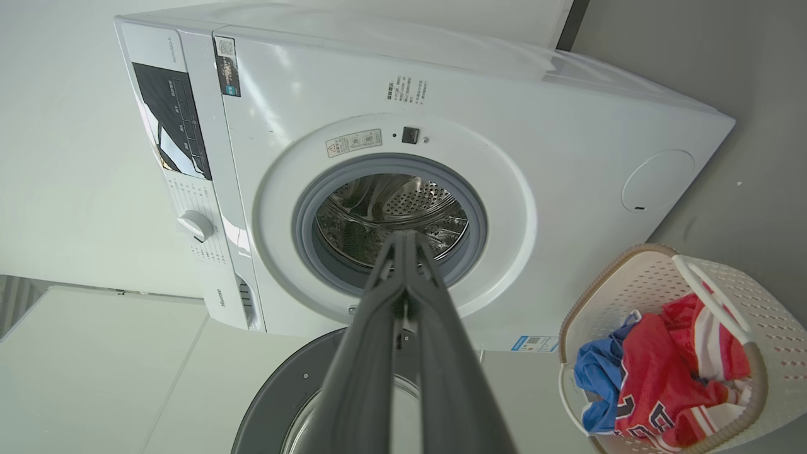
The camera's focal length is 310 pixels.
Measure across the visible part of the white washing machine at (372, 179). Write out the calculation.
True size ≈ 80.9 cm
Edge pixels: (156, 155), (665, 213)
Size in pixels = √((665 − 156)² + (213 − 155)²) = 512 px
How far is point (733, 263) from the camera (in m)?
0.438
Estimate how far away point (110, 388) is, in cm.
105.1
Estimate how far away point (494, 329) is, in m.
0.713
